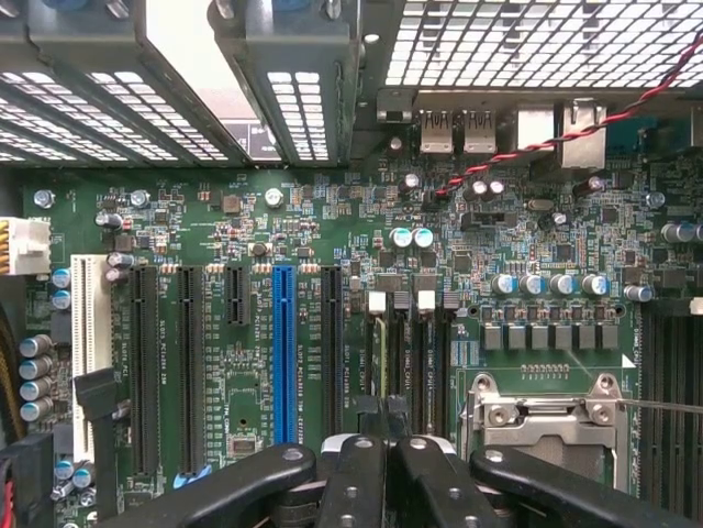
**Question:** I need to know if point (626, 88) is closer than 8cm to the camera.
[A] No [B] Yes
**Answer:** A

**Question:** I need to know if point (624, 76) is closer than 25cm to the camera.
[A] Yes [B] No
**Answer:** A

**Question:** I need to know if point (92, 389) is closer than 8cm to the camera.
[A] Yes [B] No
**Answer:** B

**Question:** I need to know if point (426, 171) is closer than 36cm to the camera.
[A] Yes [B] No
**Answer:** A

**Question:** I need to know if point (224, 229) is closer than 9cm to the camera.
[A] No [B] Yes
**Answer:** A

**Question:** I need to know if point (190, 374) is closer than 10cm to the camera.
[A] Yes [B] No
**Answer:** B

